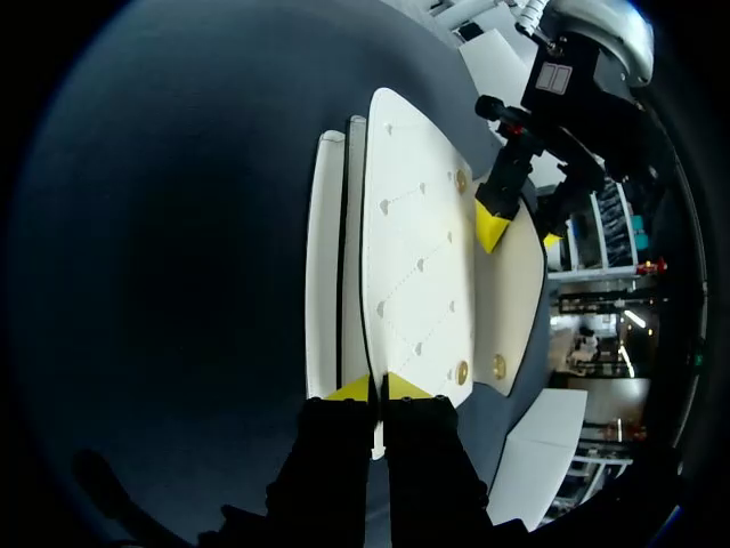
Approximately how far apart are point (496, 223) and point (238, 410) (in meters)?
0.224

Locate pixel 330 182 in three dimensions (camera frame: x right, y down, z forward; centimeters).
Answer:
(-3.2, -6.9, 15.2)

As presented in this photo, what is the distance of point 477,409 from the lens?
0.868 feet

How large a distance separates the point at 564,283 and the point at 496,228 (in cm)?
255.1

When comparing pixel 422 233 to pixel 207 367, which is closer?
pixel 207 367

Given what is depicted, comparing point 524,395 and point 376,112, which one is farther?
point 524,395

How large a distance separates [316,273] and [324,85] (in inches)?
6.47

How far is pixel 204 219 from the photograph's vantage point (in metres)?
0.103

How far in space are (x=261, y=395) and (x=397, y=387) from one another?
82 mm

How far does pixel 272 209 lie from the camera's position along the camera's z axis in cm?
12.8

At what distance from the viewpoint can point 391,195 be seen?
0.117 m

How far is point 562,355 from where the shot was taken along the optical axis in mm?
2656

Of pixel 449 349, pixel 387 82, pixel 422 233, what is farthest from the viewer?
pixel 387 82

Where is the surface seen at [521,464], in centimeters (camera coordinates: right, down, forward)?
(27.0, 33.8, 29.8)

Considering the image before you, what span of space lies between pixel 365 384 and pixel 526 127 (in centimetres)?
17.8

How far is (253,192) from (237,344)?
0.086 metres

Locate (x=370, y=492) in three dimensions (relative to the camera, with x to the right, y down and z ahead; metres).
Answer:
(-0.007, 0.183, 0.154)

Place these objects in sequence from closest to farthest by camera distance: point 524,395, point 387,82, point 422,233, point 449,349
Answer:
point 422,233, point 449,349, point 387,82, point 524,395

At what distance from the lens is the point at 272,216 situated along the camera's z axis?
12.8 cm

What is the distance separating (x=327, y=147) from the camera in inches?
5.95

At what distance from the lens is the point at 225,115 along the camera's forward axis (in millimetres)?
104

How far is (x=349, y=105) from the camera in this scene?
0.548 ft
